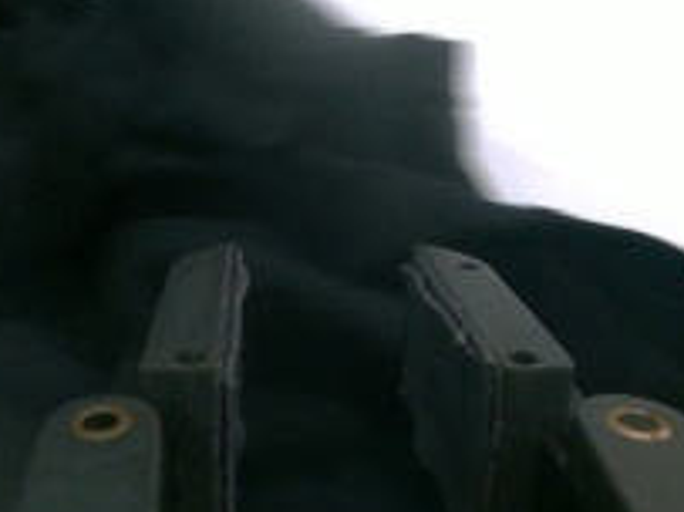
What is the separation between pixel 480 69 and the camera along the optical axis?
26.4 centimetres

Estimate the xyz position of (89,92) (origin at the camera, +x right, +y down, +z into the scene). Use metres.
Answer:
(-0.073, -0.047, 0.205)

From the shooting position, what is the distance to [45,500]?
0.057m

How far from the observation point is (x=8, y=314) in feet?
0.572

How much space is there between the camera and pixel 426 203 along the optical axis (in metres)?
0.192

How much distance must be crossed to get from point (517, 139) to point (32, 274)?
0.508ft

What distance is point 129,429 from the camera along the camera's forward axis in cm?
6.7

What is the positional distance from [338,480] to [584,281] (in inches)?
2.96

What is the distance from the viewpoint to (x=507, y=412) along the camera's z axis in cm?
7.9

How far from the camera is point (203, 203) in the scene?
0.194 metres

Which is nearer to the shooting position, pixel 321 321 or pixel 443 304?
pixel 443 304

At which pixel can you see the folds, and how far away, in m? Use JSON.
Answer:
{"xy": [52, 160], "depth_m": 0.192}

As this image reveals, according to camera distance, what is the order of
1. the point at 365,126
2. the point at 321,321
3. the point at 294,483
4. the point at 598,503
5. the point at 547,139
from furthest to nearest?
the point at 547,139 > the point at 365,126 > the point at 321,321 > the point at 294,483 > the point at 598,503

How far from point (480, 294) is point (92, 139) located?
0.138m

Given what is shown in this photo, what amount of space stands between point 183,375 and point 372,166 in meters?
0.135

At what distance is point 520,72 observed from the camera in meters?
0.267

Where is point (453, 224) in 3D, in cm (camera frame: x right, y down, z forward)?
(2.8, -0.8, 19.0)

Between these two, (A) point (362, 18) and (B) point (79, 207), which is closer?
(B) point (79, 207)
